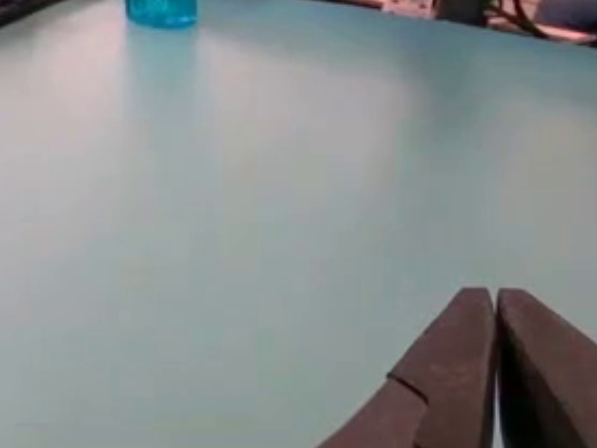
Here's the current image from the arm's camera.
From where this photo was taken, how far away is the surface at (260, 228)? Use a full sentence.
From the viewpoint of this photo, the surface at (260, 228) is 388 millimeters away.
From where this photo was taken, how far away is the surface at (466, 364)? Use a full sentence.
From the viewpoint of this photo, the surface at (466, 364) is 75 millimeters away.
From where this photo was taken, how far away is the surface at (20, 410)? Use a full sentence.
From the viewpoint of this photo, the surface at (20, 410) is 275 millimeters away.
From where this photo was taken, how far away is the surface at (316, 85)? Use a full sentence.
From the viewpoint of this photo, the surface at (316, 85) is 566 millimeters away.
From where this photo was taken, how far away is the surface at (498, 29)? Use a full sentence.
From the viewpoint of this photo, the surface at (498, 29) is 725 millimeters away.
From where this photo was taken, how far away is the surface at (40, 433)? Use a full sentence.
From the viewpoint of this photo, the surface at (40, 433) is 266 millimeters away.
